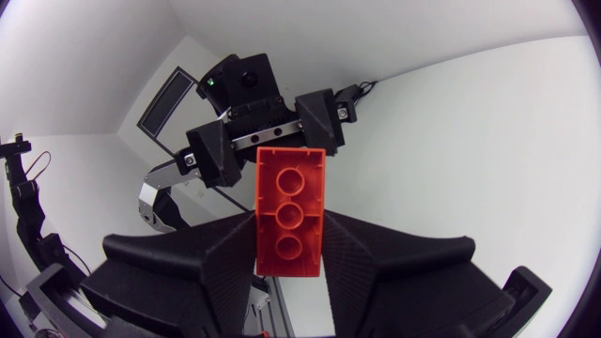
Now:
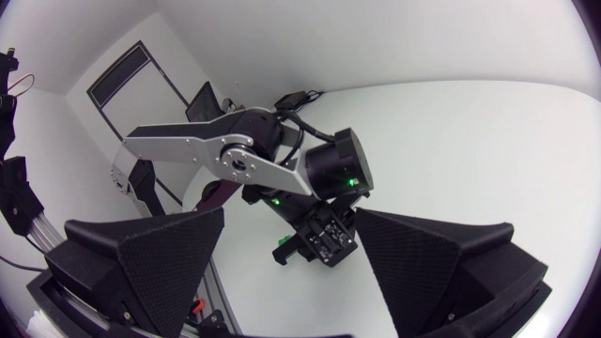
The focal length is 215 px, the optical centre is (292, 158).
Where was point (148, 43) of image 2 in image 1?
[187, 67]
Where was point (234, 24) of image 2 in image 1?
[264, 30]
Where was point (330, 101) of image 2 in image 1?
[383, 92]
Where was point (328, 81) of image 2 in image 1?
[377, 68]
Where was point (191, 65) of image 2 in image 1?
hidden
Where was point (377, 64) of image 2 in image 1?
[425, 40]
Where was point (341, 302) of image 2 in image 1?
out of view
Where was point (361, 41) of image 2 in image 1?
[401, 18]
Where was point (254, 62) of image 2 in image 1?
[296, 63]
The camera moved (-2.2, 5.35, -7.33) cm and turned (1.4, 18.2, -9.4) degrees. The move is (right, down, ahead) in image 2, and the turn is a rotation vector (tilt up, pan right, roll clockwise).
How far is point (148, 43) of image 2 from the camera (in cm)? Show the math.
Match in image 1: (187, 67)
Lens distortion: too large to triangulate
Depth ≈ 203.4 cm
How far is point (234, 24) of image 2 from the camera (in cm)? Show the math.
Match in image 1: (264, 30)
Lens distortion: too large to triangulate
Depth ≈ 118.9 cm
